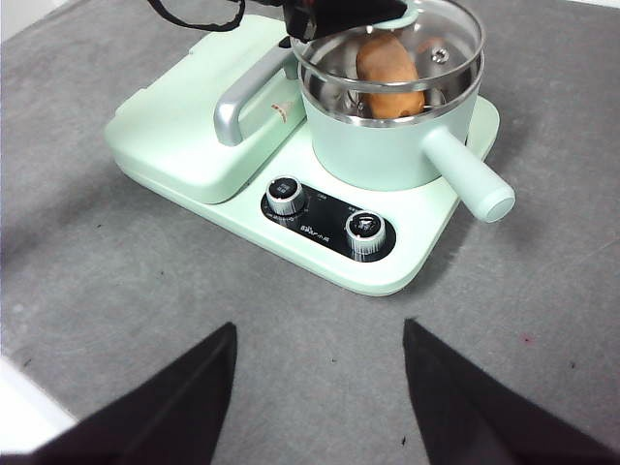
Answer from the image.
What's the depth of the surface at <285, 275> in this frame (centimetres)? Answer: The camera is 42.3 centimetres from the surface at <285, 275>.
What is the true 3D distance from the surface at <586, 171> to the surface at <86, 279> (centimetres)? Answer: Roughly 52.3 centimetres in a straight line.
In this picture, how far from the camera is the orange-brown potato (centimetres)? Answer: The camera is 36.7 centimetres from the orange-brown potato.
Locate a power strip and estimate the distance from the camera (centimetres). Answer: The camera can't see the power strip from here.
What distance separates the steamer at <382, 146> from the camera (centimetres)? Answer: 35.3 centimetres, roughly.
